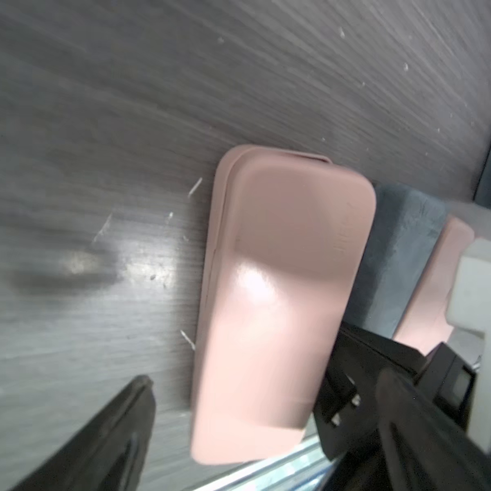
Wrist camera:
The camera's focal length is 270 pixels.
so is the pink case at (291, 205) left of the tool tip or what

Nope

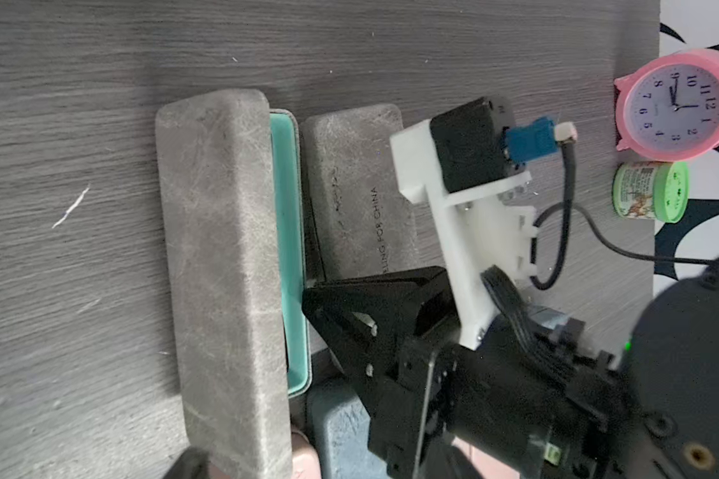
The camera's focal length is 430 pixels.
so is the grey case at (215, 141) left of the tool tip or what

Yep

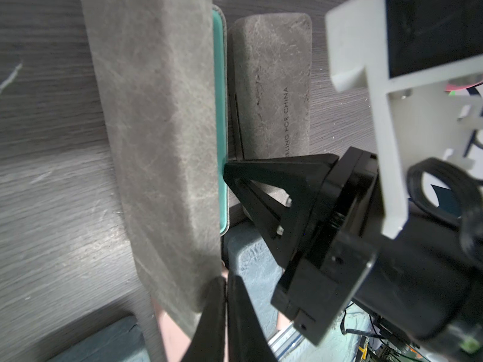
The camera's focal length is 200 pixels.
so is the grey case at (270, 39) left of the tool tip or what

Nope

